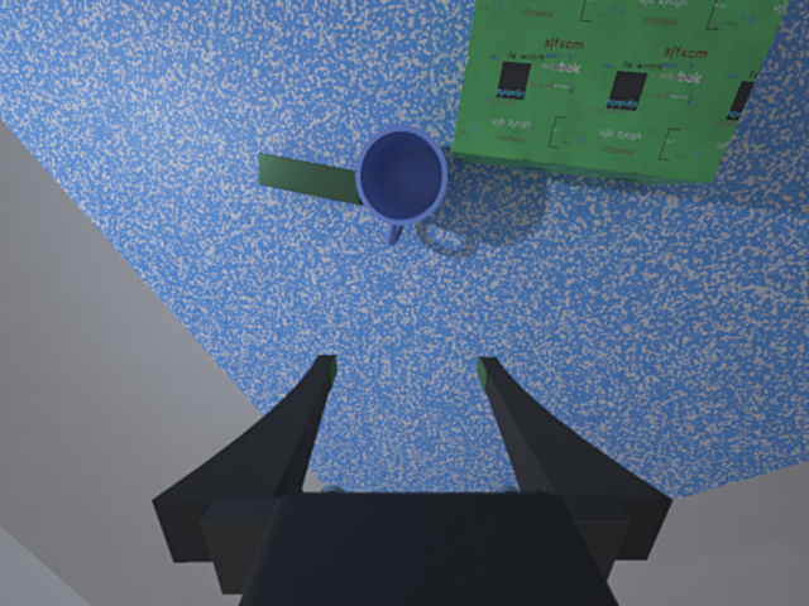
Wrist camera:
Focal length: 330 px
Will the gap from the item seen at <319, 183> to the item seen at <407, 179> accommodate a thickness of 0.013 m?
Nope
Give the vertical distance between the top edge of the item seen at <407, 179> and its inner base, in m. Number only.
0.068
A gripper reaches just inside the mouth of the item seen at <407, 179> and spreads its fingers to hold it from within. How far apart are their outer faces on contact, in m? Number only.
0.079
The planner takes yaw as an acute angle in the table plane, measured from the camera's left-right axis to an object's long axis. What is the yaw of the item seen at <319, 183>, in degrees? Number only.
10
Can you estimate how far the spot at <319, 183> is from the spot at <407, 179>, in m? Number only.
0.100
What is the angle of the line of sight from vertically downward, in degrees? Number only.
22
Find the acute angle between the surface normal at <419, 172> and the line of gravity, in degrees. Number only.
0
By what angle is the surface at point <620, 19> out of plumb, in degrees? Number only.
90
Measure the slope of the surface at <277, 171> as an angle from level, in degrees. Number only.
0
